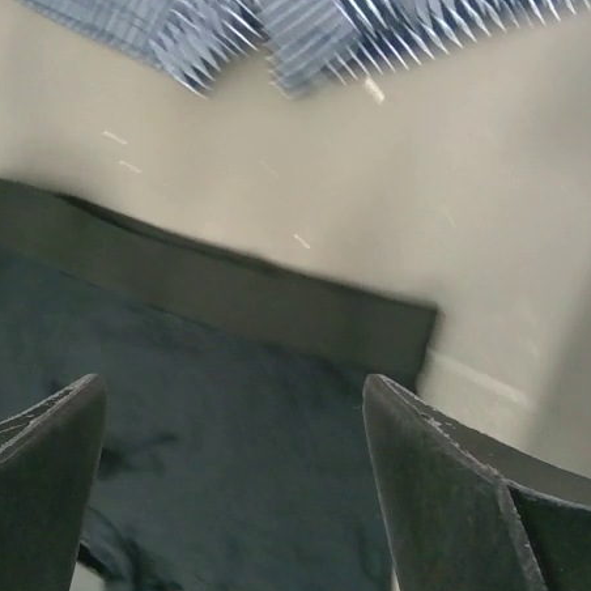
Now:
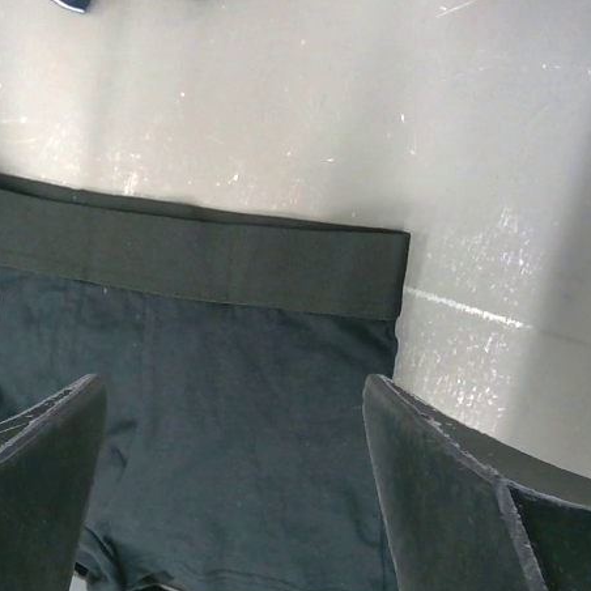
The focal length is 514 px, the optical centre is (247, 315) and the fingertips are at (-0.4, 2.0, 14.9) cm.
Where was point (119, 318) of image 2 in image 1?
[181, 342]
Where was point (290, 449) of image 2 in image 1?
[312, 479]
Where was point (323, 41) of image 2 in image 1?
[390, 145]
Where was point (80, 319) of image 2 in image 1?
[148, 339]
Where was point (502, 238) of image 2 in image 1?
[518, 325]
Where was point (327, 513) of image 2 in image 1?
[337, 543]
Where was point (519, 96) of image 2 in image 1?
[543, 212]
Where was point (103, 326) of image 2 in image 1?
[167, 347]
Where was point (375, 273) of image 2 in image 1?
[404, 335]
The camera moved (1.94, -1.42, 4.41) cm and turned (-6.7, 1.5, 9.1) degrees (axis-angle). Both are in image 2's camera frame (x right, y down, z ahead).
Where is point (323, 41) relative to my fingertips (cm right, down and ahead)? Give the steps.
Match in image 1: (390, 145)
Lens distortion: small
Corrected for the turn = (390, 145) rotated by (6.7, -1.5, -9.1) degrees = (348, 56)
Disparity in x = 348 - 323 = 25 px
Pixels from centre = 348 - 247 = 101 px
Depth = (focal length * move right - pixels from centre * move ahead) / disparity = (514 * 1.94 - 101 * 4.41) / 25 = (997.16 - 445.41) / 25 = 551.75 / 25 = 22.1 cm
Right of the camera = (x - centre x) * depth / focal length = (323 - 247) * 22.1 / 514 = 3.3 cm
Down from the camera = (y - centre y) * depth / focal length = (41 - 315) * 22.1 / 514 = -11.8 cm
From the fingertips = (right, down, depth) - fingertips = (3.3, -11.8, 22.1) - (-0.4, 2.0, 14.9) = (3.7, -13.8, 7.2) cm
Is that point where the fingertips would close? no
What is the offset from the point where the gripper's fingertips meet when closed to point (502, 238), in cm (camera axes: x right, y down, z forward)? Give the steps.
Match in image 1: (518, 325)
Lens distortion: small, but the parallax is too slight for a reliable depth
Depth ≈ 22.1 cm
Right of the camera = (x - centre x) * depth / focal length = (502 - 247) * 22.1 / 514 = 11.0 cm
Down from the camera = (y - centre y) * depth / focal length = (238 - 315) * 22.1 / 514 = -3.3 cm
From the fingertips = (right, down, depth) - fingertips = (11.0, -3.3, 22.1) - (-0.4, 2.0, 14.9) = (11.4, -5.3, 7.2) cm
Is that point where the fingertips would close? no
